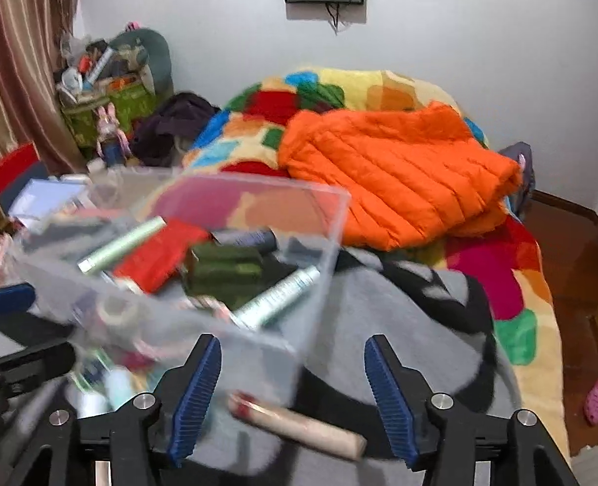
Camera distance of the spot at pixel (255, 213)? 28.1 cm
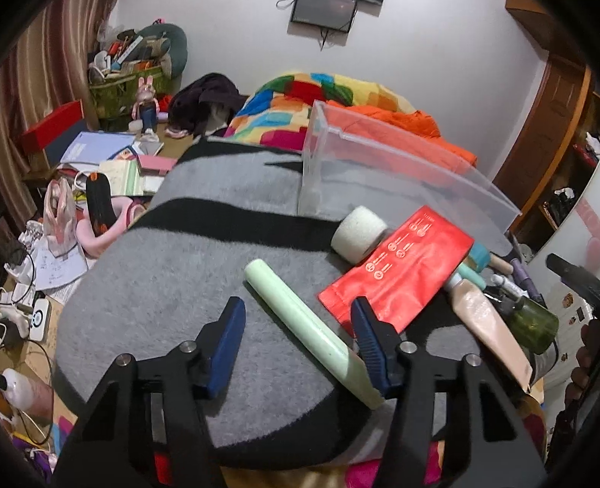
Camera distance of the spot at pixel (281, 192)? 21.2 cm
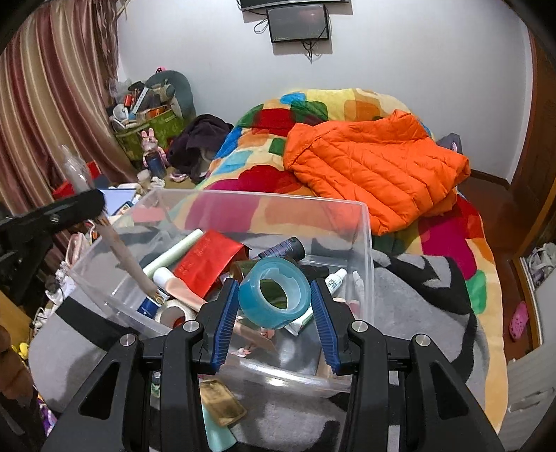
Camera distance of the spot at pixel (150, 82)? 134.5 cm
